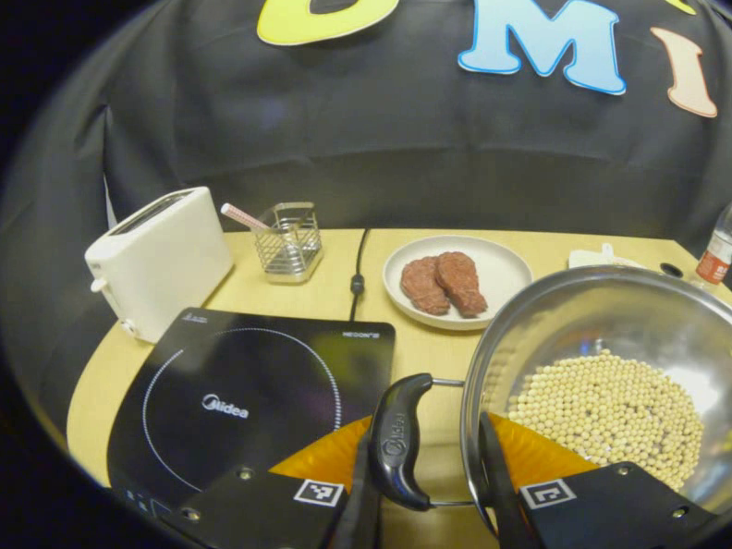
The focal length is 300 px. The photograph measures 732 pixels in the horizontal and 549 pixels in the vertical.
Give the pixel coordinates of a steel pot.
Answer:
(640, 320)

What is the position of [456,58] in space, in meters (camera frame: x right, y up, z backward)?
(0.135, 0.457, -0.392)

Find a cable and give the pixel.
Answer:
(356, 278)

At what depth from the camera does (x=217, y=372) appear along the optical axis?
0.26 m

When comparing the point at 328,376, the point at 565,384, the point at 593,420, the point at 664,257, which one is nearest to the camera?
the point at 593,420

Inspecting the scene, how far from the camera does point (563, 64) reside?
339 mm

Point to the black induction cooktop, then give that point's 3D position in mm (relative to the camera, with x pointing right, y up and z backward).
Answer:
[242, 394], at (-119, -121, -235)

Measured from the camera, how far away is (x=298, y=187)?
606 millimetres

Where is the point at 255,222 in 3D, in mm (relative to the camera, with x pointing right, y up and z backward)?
(-170, 86, -421)

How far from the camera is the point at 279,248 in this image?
0.45 meters

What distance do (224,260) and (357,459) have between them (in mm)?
484

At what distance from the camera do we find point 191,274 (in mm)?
407

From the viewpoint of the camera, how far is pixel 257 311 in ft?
1.40

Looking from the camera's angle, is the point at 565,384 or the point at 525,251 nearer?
the point at 565,384

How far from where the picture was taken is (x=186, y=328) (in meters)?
0.32

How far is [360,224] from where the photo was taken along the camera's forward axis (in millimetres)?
648

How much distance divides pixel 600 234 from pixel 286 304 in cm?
70.5

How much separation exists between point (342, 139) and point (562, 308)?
0.52 metres

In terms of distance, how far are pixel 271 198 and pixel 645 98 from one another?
89.8cm

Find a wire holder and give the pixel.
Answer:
(288,241)

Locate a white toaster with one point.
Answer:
(154,260)

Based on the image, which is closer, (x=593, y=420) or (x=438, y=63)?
(x=593, y=420)
